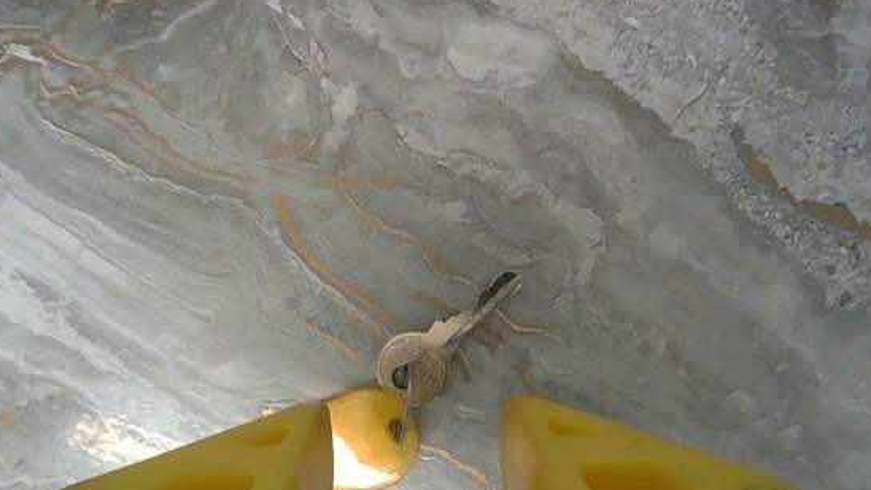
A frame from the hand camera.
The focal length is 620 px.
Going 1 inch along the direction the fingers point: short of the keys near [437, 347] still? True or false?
True
